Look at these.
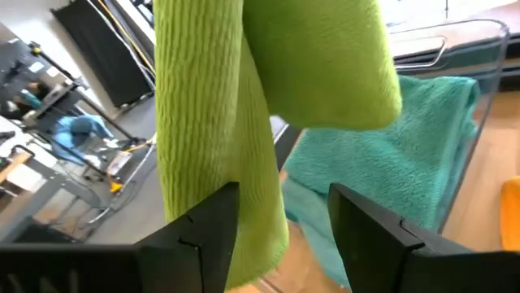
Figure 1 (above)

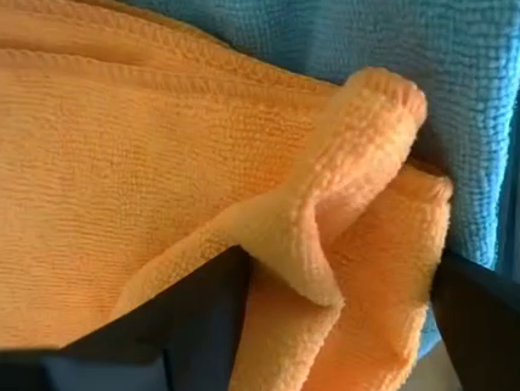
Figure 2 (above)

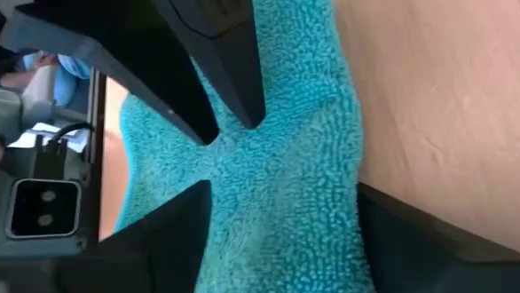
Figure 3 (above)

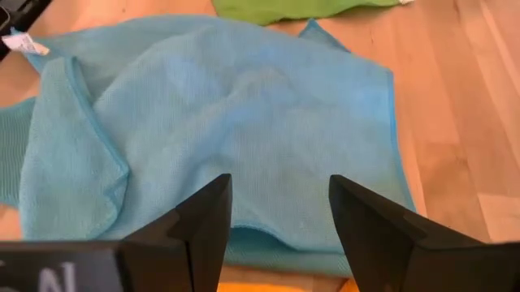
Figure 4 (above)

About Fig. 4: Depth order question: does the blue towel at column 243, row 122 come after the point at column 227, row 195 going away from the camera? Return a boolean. true
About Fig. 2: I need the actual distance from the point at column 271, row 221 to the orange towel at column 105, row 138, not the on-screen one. That's roughly 0.07 m.
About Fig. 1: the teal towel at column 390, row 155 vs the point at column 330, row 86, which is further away The teal towel at column 390, row 155, it's more distant.
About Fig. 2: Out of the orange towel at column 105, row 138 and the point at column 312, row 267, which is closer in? I'd say the point at column 312, row 267.
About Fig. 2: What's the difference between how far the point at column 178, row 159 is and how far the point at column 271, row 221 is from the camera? It's 0.04 m farther away.
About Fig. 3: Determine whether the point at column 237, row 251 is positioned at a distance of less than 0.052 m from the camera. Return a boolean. false
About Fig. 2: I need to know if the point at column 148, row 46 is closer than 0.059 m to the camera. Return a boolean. false
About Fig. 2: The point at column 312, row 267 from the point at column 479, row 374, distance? My estimate is 0.04 m.
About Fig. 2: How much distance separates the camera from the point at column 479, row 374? Roughly 0.08 m from the viewpoint.
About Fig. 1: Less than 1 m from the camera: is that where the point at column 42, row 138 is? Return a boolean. false
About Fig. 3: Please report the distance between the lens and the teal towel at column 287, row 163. Maybe 0.11 m.
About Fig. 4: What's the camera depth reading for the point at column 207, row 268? The depth is 0.07 m.
